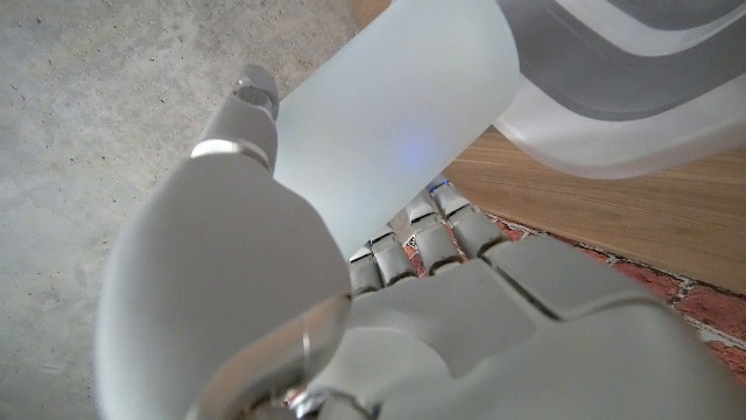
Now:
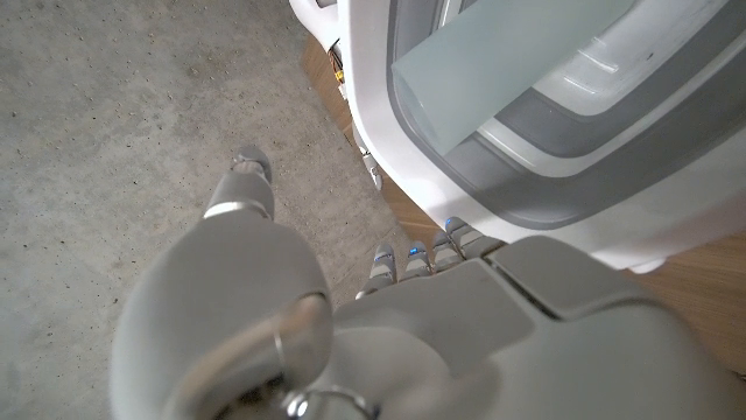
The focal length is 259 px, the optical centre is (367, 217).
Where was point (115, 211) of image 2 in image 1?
[147, 130]
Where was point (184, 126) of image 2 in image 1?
[206, 39]
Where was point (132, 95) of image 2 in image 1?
[149, 0]
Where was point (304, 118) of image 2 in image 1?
[332, 33]
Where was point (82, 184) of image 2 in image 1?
[113, 100]
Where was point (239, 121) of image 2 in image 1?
[262, 35]
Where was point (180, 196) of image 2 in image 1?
[206, 117]
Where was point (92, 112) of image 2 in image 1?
[113, 20]
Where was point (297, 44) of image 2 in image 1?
out of view
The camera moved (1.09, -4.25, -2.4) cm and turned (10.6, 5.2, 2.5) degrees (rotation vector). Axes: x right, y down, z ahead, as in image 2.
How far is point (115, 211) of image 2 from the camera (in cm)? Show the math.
In image 1: (147, 130)
Lens distortion: small, but non-square pixels can throw off triangulation
Estimated depth ≈ 63.3 cm
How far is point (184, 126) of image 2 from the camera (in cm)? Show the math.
In image 1: (206, 39)
Lens distortion: small, but non-square pixels can throw off triangulation
Estimated depth ≈ 68.2 cm
